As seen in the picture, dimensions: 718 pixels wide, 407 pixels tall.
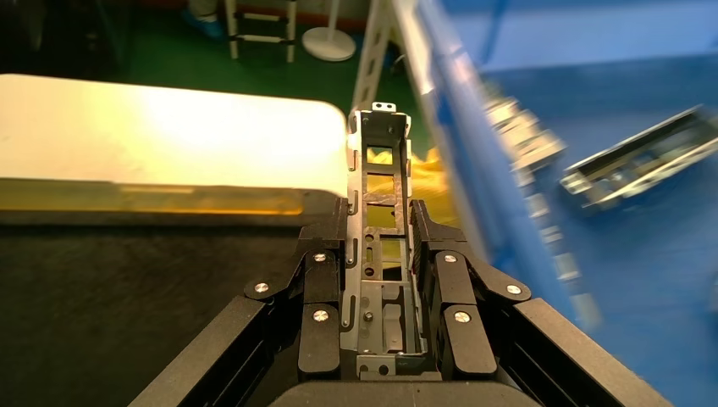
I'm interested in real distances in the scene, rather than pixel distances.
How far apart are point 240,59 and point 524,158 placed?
6.948 ft

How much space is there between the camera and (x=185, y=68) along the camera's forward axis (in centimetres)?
192.1

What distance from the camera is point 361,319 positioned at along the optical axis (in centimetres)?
12.7

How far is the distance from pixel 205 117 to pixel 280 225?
25.9 centimetres

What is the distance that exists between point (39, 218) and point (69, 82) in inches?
11.81

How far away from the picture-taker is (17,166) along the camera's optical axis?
0.486 meters

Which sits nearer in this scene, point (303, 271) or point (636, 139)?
point (303, 271)

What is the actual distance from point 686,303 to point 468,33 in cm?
24.1

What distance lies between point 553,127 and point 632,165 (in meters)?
0.066

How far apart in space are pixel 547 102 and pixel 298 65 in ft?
6.678

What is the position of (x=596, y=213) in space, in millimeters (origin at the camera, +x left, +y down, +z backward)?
(-150, 4, -234)

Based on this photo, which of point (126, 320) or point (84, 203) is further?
point (84, 203)

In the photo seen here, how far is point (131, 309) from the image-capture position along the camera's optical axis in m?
0.390

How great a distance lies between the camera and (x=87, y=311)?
0.381 meters

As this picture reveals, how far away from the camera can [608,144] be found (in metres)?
0.274

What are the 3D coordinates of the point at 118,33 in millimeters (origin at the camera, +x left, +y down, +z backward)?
(1138, -813, -1710)

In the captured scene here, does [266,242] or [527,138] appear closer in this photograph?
[527,138]

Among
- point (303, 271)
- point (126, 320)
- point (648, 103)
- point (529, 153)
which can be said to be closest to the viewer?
point (303, 271)

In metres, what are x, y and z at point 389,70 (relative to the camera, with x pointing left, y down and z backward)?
(-0.173, -0.830, -2.241)

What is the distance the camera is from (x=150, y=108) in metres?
0.596

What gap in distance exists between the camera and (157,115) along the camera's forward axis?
58.9 centimetres

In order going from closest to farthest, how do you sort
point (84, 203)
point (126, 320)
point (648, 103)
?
point (648, 103), point (126, 320), point (84, 203)

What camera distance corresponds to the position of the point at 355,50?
2303 mm
